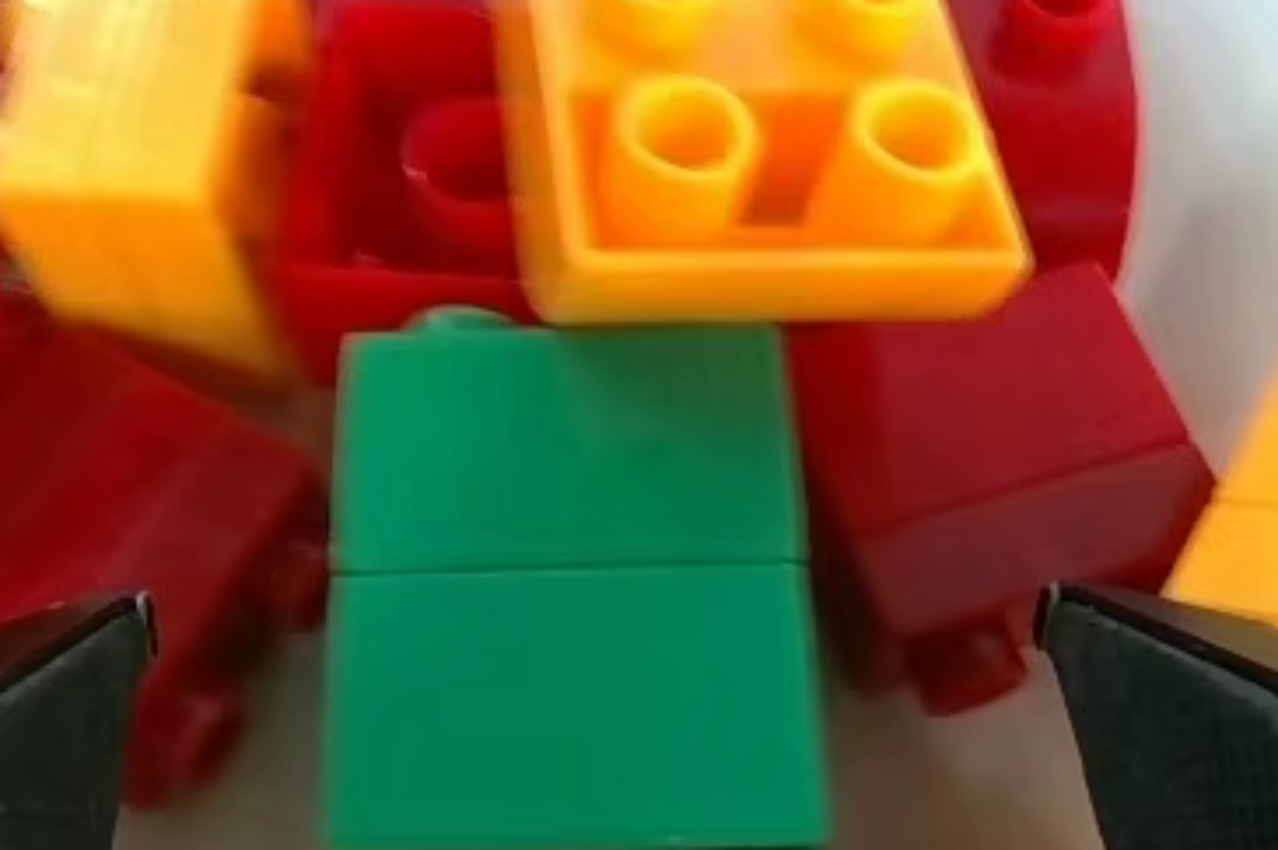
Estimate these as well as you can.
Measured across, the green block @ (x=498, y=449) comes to 0.7 in.
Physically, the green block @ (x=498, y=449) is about 1.3 in in length.
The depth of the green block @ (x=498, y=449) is 3.9 in.
